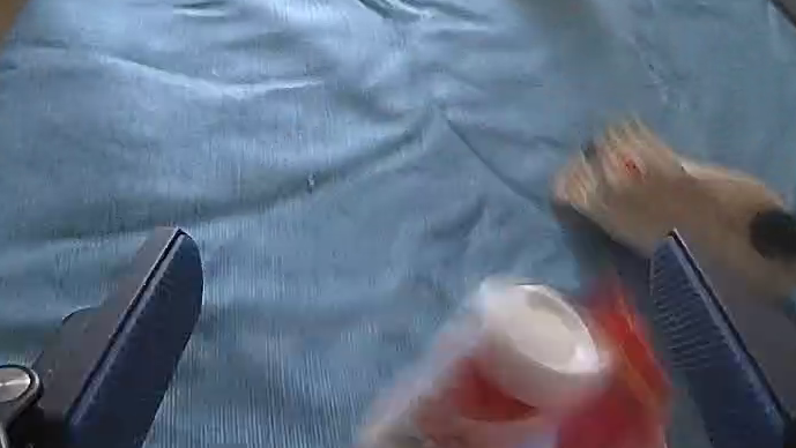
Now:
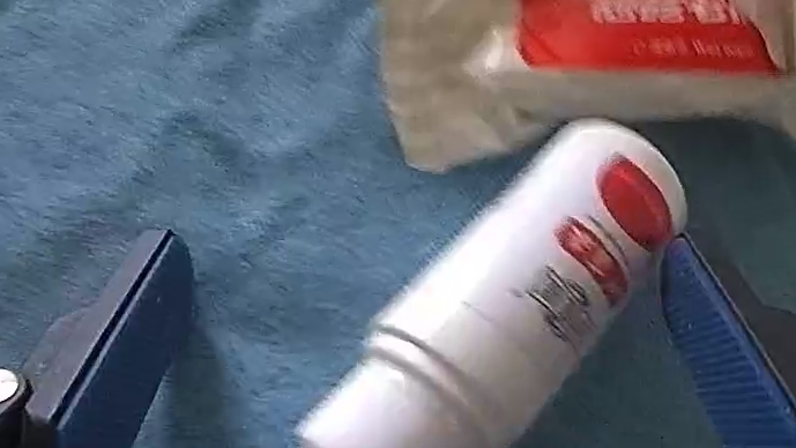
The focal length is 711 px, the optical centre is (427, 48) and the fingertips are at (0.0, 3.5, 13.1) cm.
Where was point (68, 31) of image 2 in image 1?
[363, 211]
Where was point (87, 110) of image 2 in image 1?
[369, 256]
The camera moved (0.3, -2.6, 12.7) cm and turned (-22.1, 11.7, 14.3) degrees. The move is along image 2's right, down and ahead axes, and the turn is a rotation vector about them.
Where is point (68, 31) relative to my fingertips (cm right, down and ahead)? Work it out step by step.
Match in image 1: (363, 211)
Lens distortion: too large to triangulate
Depth by eye ~ 14.9 cm
Right of the camera ~ -8.3 cm
Down from the camera ~ -0.4 cm
Offset = (right, down, depth) - fingertips = (-8.3, -0.4, 14.9) - (0.0, 3.5, 13.1) = (-8.3, -3.9, 1.8) cm
Is that point where the fingertips would close? no
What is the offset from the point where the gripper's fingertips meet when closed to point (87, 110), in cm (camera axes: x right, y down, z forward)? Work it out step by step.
Match in image 1: (369, 256)
Lens distortion: too large to triangulate
Depth by eye ~ 13.7 cm
Right of the camera ~ -7.2 cm
Down from the camera ~ 1.3 cm
Offset = (right, down, depth) - fingertips = (-7.2, 1.3, 13.7) - (0.0, 3.5, 13.1) = (-7.2, -2.2, 0.6) cm
Is that point where the fingertips would close? no
